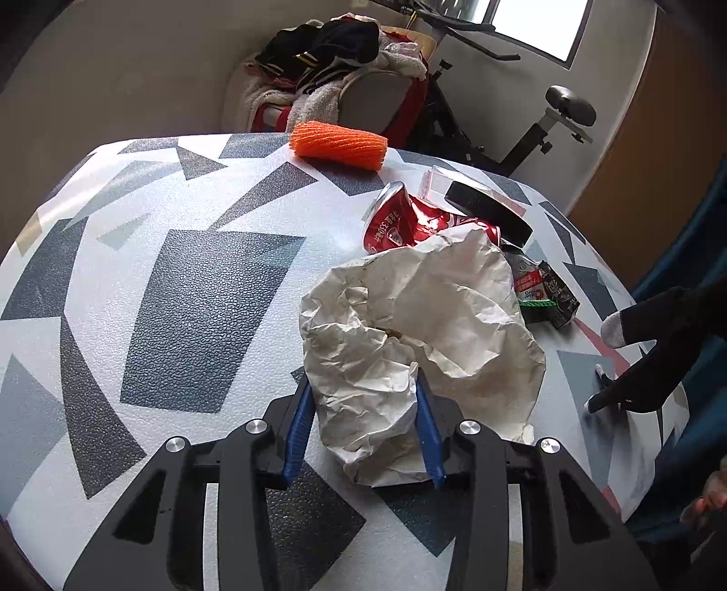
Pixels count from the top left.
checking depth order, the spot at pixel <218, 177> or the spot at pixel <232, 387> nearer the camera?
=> spot at pixel <232, 387>
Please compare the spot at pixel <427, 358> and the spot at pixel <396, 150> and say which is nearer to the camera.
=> spot at pixel <427, 358>
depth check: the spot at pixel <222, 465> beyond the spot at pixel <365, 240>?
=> nope
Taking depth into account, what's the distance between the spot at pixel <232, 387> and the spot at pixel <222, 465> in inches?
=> 3.0
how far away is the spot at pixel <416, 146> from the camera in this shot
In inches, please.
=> 40.3
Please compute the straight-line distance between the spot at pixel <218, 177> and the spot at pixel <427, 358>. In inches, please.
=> 10.8
